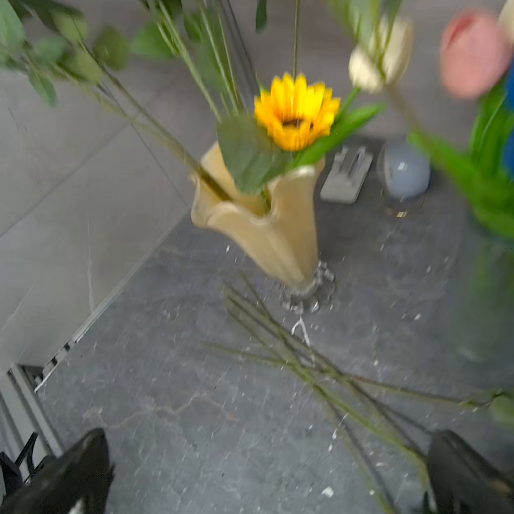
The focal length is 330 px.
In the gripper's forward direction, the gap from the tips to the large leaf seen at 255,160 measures 214 millimetres.
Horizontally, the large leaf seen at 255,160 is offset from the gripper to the left.
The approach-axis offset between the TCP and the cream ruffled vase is 244 millimetres.
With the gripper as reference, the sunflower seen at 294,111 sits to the right.
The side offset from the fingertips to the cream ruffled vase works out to 3 millimetres left.
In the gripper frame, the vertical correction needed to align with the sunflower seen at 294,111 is 64 millimetres up.
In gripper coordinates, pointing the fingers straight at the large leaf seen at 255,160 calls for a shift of 19 millimetres left and 31 millimetres up.
